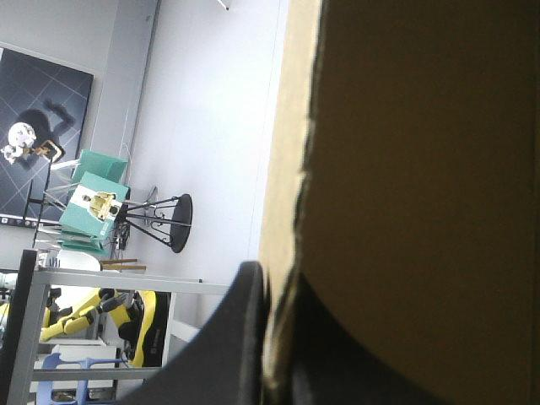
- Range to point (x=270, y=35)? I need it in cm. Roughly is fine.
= 248
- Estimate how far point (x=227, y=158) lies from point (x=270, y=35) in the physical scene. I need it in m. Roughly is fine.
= 0.80
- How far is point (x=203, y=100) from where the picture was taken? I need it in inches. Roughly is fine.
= 123
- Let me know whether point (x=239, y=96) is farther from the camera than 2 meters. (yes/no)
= Yes
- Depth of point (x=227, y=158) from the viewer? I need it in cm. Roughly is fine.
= 270
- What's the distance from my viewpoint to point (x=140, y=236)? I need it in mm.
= 3840
